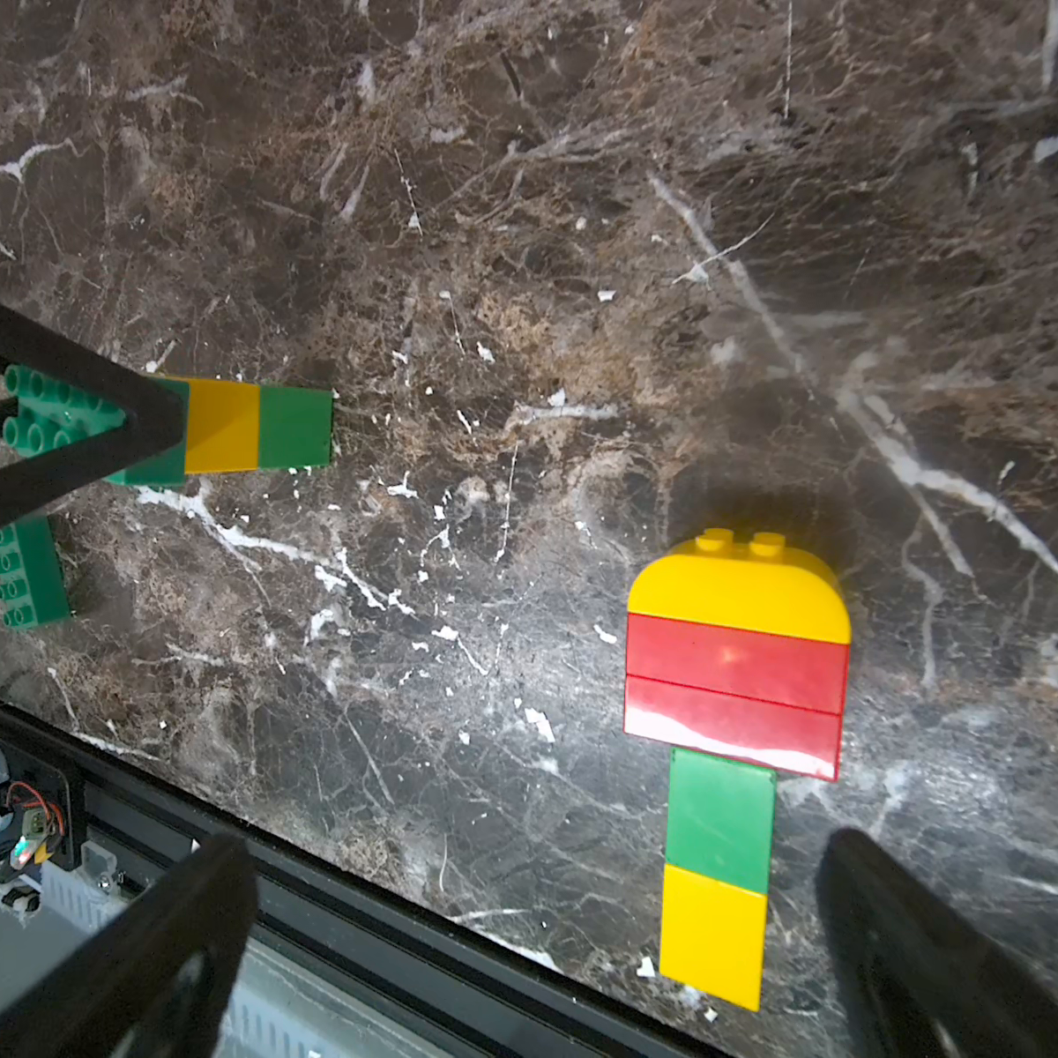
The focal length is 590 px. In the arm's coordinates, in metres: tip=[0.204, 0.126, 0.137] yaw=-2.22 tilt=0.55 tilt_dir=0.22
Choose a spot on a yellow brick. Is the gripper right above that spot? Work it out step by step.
Yellow brick: at (711, 912)
Going straight down, the gripper lands at: (677, 665)
Gap right in the image ~ 0.014 m
Gap up in the image ~ -0.075 m
Image right, in the arm's axes = (cos(yaw), sin(yaw)) = (cos(-2.22), sin(-2.22)) = (-0.605, -0.797)
Image up, in the arm's axes = (-sin(yaw), cos(yaw)) = (0.797, -0.605)
Move = gap right * image right + gap up * image up = 0.014 * (-0.605, -0.797) + (-0.075) * (0.797, -0.605) = (-0.068, 0.034) m
New position = tip + move = (0.204, 0.126) + (-0.068, 0.034) = (0.136, 0.160) m
Length of the move = sqrt((-0.068)**2 + 0.034**2) = 0.076 m
Lined up (within 0.02 m)? 0.076 >= 0.02, so no
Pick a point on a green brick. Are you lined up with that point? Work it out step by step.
Green brick: at (718, 791)
Going straight down, the gripper lands at: (677, 665)
Gap right in the image ~ 0.014 m
Gap up in the image ~ -0.036 m
Image right, in the arm's axes = (cos(yaw), sin(yaw)) = (cos(-2.22), sin(-2.22)) = (-0.605, -0.797)
Image up, in the arm's axes = (-sin(yaw), cos(yaw)) = (0.797, -0.605)
Move = gap right * image right + gap up * image up = 0.014 * (-0.605, -0.797) + (-0.036) * (0.797, -0.605) = (-0.037, 0.011) m
New position = tip + move = (0.204, 0.126) + (-0.037, 0.011) = (0.167, 0.137) m
Length of the move = sqrt((-0.037)**2 + 0.011**2) = 0.039 m
Lined up (within 0.02 m)? 0.039 >= 0.02, so no
